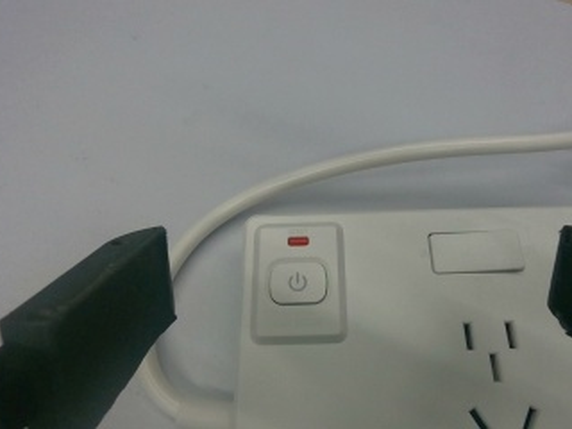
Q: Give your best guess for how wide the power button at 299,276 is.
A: 18 millimeters.
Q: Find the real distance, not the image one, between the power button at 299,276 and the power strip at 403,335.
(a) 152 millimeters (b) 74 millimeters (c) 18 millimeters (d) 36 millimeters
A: (d) 36 millimeters
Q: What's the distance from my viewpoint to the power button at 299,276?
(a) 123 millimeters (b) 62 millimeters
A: (a) 123 millimeters
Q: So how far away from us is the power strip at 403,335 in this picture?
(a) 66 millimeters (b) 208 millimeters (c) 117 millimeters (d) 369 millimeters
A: (c) 117 millimeters
